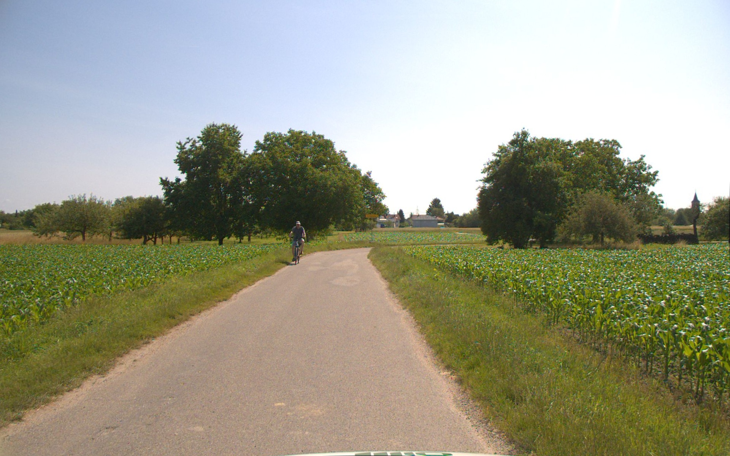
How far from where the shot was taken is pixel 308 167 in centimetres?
6411

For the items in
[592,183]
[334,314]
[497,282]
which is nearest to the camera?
[334,314]

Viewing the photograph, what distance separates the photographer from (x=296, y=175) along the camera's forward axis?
64468 millimetres

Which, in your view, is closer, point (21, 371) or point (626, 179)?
point (21, 371)

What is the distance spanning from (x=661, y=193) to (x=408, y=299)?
225 feet

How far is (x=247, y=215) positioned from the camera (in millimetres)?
66619

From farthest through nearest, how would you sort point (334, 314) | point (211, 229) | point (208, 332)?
1. point (211, 229)
2. point (334, 314)
3. point (208, 332)

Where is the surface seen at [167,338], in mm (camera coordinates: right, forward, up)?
(-2940, 8845, -1567)

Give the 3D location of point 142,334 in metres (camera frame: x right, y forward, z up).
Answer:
(-3.16, 8.49, -1.45)

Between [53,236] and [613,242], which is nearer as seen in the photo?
[613,242]

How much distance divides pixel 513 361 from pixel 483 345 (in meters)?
0.77

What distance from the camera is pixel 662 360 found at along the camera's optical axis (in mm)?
7790

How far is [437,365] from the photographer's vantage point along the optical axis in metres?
7.01

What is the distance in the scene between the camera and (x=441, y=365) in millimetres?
6882

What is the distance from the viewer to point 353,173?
6923 cm

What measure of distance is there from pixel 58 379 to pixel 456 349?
14.0 ft

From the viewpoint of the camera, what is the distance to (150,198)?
236ft

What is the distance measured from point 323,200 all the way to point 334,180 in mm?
2493

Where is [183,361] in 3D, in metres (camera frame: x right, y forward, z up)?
(-2.24, 7.35, -1.56)

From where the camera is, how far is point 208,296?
1294 centimetres

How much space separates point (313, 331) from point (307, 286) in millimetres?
7392

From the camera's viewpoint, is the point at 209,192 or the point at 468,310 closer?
the point at 468,310

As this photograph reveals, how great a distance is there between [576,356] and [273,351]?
11.8 ft
